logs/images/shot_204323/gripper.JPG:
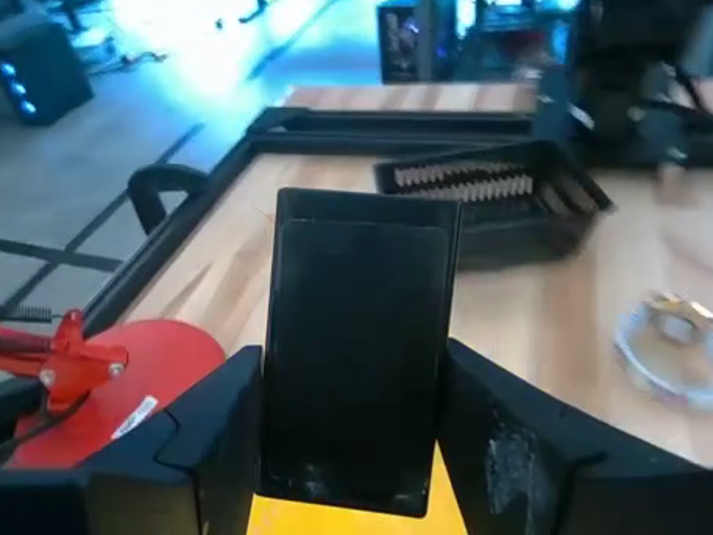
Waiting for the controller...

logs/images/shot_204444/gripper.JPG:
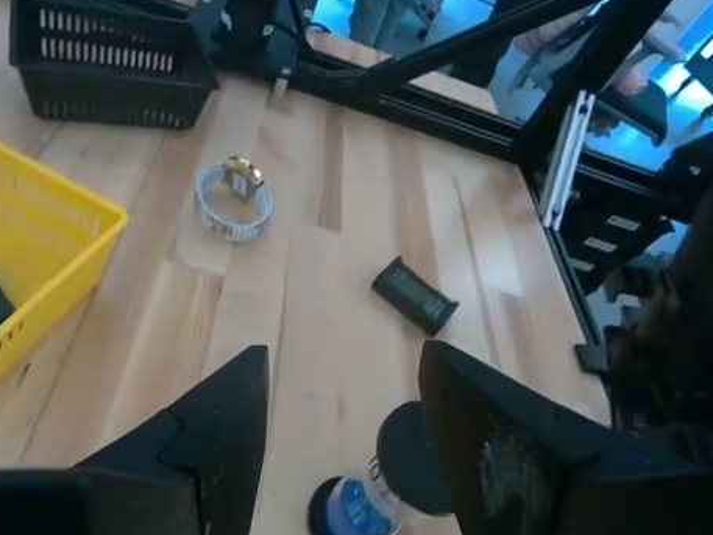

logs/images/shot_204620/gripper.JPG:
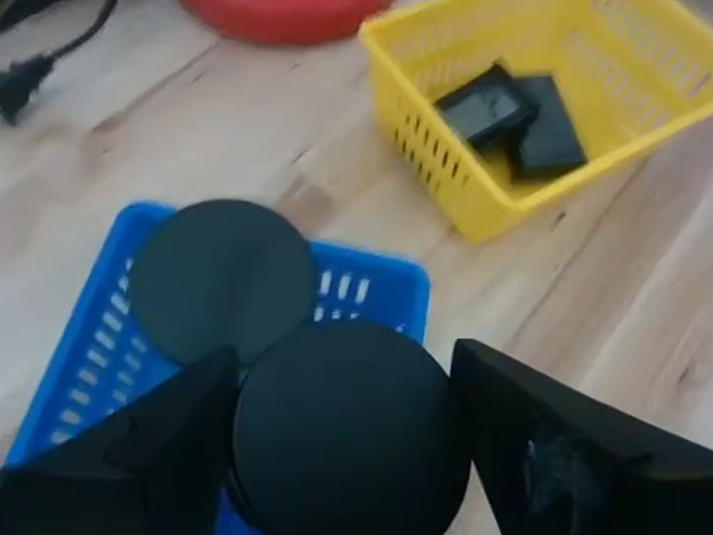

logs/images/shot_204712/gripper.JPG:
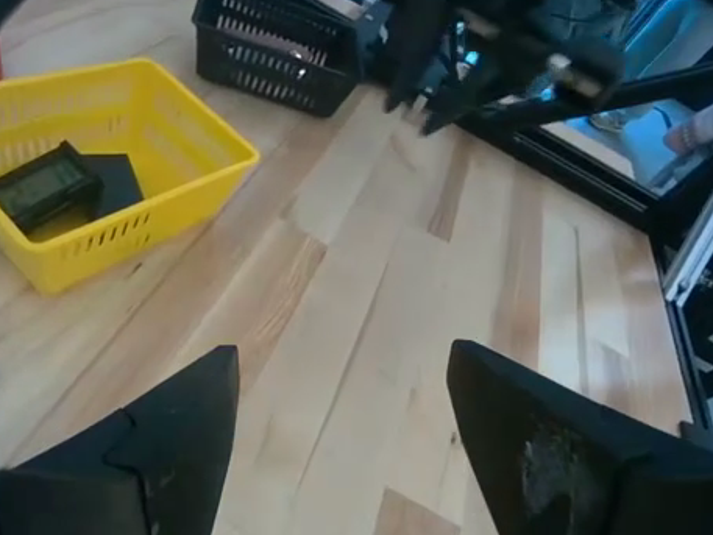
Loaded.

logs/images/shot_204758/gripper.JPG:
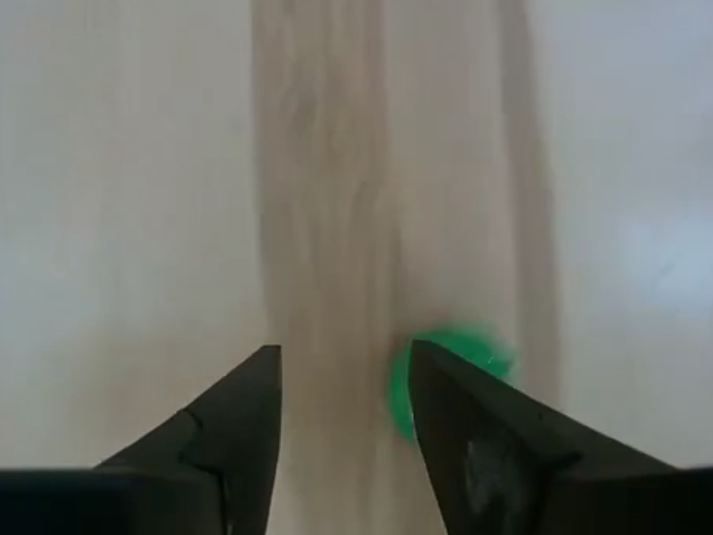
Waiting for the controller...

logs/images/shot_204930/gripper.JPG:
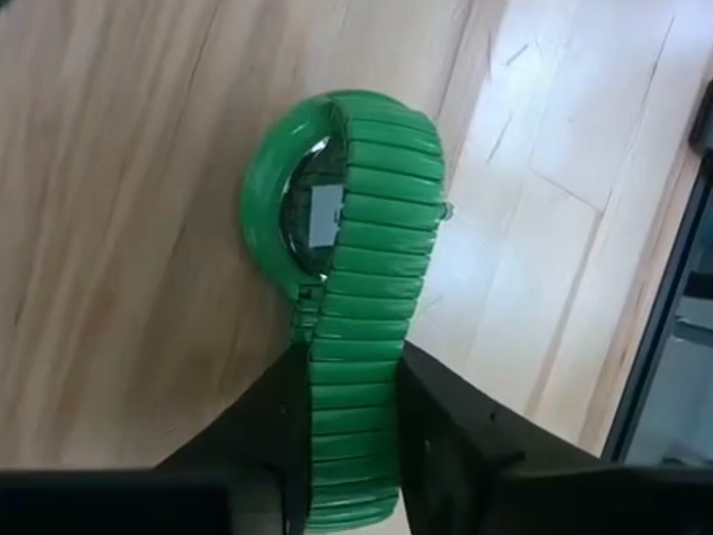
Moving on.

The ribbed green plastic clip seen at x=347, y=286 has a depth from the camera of 3.4 inches.
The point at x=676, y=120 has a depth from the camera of 7.6 inches.
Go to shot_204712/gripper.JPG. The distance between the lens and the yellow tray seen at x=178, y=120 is 13.0 inches.
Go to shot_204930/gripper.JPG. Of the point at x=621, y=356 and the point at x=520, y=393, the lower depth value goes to the point at x=520, y=393.
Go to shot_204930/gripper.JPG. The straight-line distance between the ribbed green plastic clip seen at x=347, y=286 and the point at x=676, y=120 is 6.6 inches.
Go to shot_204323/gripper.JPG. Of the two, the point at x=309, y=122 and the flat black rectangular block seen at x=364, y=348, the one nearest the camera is the flat black rectangular block seen at x=364, y=348.
